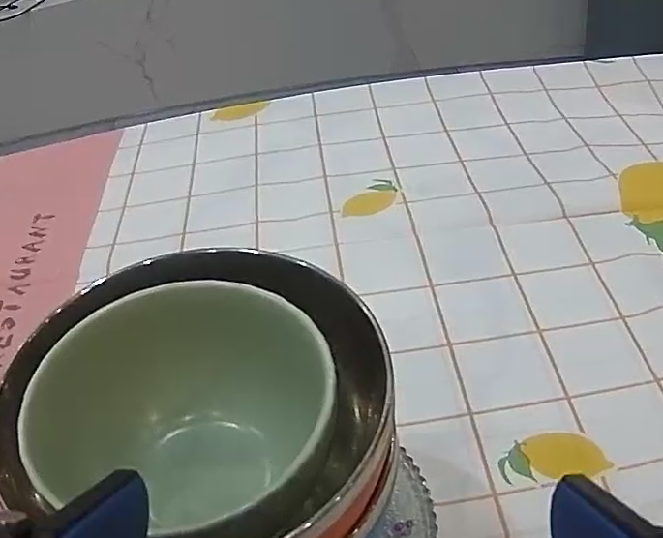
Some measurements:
What depth does the camera see the point at (332, 524) at?
(1) 7.2 in
(2) 4.5 in
1
Given the point at (255, 349) and the point at (603, 143), return the one farther from the camera.
(1) the point at (255, 349)
(2) the point at (603, 143)
2
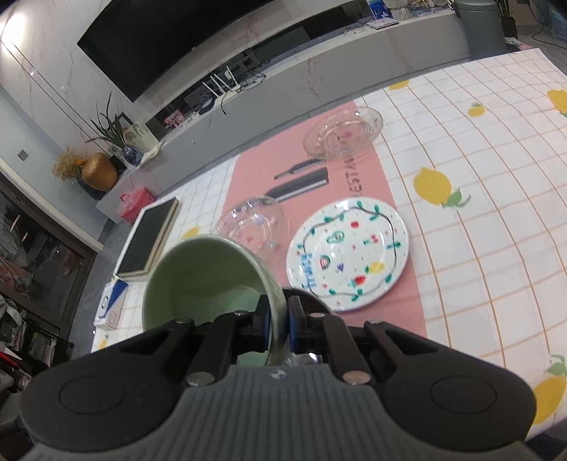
What depth does the camera see the point at (474, 161) at?
(1) 10.7 in
(2) 21.9 in
1
Given the point at (252, 165) and the point at (282, 81), return the one farther from the camera.
(1) the point at (252, 165)
(2) the point at (282, 81)
2
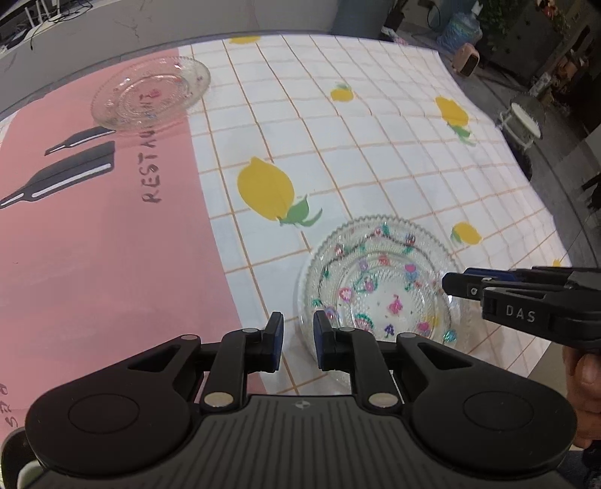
What depth does the camera see the point at (93, 256) at?
(1) 4.1 in
(2) 7.4 in
(3) 13.4 in
2
Given the point at (493, 172) and the point at (100, 168), return the one farther from the camera.
(1) the point at (100, 168)
(2) the point at (493, 172)
2
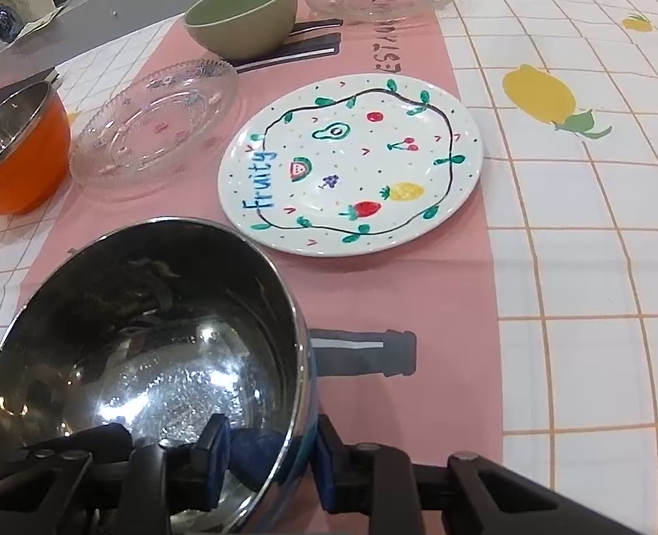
What depth does the camera see the point at (58, 227) at?
(1) 11.8 in
(2) 16.9 in
1
Given the point at (393, 268) and the point at (568, 111), return the one farther from the camera.
(1) the point at (568, 111)
(2) the point at (393, 268)
1
